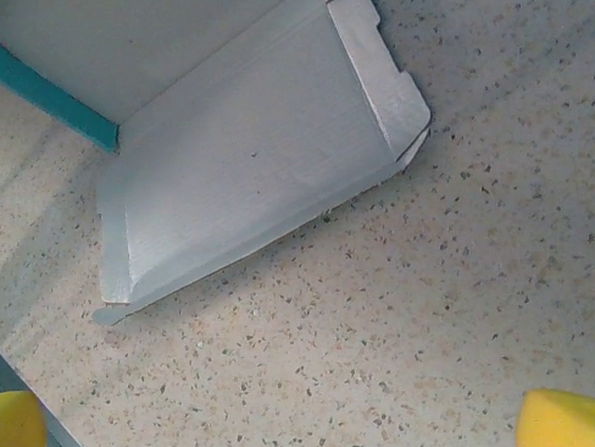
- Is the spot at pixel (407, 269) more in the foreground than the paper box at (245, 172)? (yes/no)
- yes
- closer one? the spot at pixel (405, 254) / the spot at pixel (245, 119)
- Closer: the spot at pixel (405, 254)
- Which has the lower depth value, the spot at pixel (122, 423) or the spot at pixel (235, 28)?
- Closer: the spot at pixel (122, 423)
